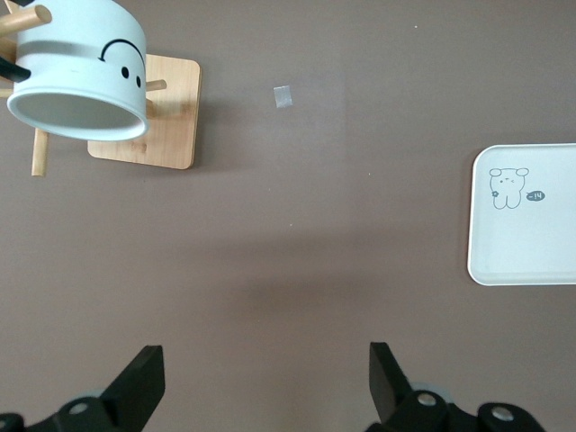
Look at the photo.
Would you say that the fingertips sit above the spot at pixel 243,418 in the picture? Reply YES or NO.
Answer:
YES.
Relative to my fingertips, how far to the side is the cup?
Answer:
133 millimeters to the left.
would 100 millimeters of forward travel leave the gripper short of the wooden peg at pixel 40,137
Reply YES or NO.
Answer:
YES.
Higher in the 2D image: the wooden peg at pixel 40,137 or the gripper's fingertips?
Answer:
The wooden peg at pixel 40,137.
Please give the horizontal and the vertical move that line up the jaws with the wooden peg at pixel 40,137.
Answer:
207 millimeters to the left; 122 millimeters up.
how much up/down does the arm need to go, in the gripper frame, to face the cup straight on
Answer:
143 millimeters up.
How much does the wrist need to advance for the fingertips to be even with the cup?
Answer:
About 87 millimeters.
